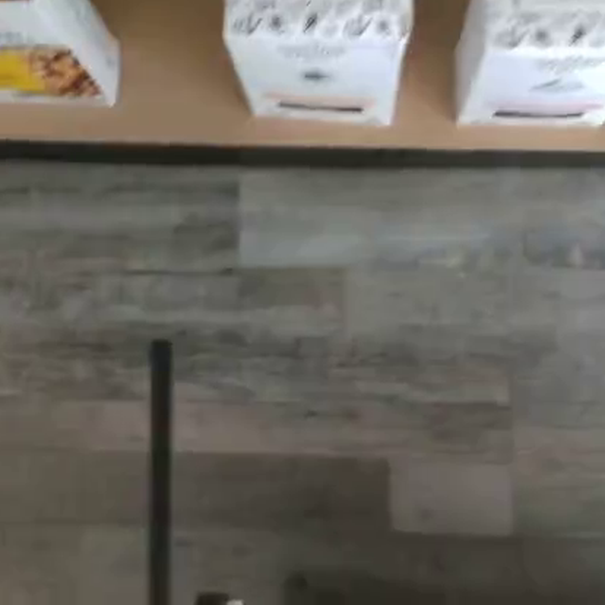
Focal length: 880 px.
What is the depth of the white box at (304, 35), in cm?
58.8
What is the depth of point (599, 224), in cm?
80.9
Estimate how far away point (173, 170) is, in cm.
84.4
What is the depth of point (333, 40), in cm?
58.9
